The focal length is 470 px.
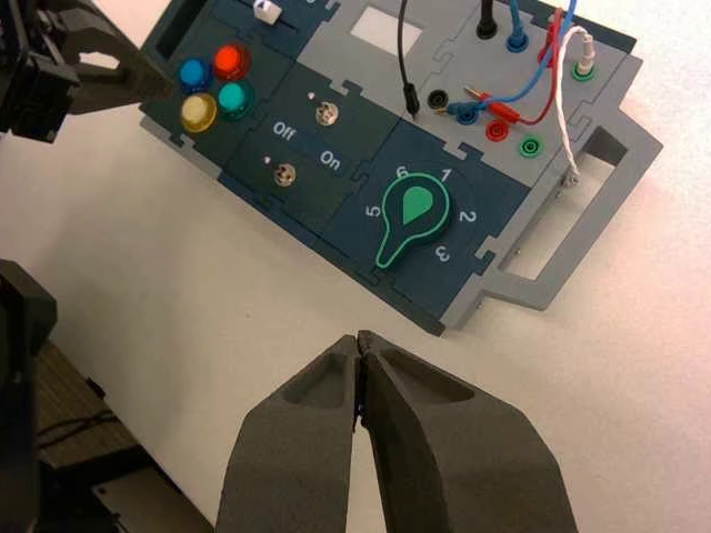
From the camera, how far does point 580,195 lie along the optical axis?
1.195 feet

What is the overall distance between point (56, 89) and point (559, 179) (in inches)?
10.73

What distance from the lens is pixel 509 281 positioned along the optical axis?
29.2 centimetres

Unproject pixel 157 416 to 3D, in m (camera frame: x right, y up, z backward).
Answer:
(-0.190, -0.144, -0.442)

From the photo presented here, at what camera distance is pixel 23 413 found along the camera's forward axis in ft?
1.166

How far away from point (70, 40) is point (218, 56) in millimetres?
150

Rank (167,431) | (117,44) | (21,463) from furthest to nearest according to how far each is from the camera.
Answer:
(167,431)
(21,463)
(117,44)

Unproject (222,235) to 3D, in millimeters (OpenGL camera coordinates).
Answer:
(-129, 30, -451)

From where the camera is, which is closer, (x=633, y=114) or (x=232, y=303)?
(x=633, y=114)

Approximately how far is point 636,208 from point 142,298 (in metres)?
0.443

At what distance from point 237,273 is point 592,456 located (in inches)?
12.71

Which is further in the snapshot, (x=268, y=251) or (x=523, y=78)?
(x=268, y=251)

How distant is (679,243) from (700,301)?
4.2cm

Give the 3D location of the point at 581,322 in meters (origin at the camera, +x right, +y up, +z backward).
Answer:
(0.166, -0.041, -0.356)

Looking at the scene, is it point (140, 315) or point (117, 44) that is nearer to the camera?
point (117, 44)

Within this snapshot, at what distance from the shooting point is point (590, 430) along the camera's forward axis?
343 millimetres

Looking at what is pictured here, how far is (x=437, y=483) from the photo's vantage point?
72 millimetres

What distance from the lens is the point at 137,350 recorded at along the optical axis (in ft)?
1.507

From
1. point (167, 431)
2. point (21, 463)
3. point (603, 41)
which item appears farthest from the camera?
point (167, 431)

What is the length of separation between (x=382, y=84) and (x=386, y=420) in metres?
0.280

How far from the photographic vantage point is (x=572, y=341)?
356 mm

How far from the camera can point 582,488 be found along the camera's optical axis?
1.113 feet

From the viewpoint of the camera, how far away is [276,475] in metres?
0.070
